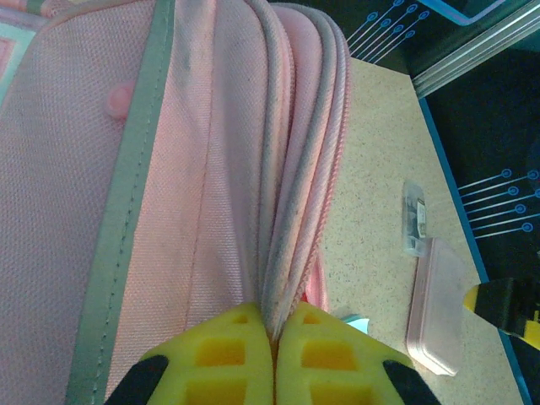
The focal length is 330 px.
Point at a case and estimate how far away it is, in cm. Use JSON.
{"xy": [434, 335], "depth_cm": 47.2}
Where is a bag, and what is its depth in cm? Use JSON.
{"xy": [171, 130], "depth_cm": 13.6}
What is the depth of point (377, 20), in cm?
54.8
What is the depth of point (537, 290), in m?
0.362
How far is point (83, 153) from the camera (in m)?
0.148
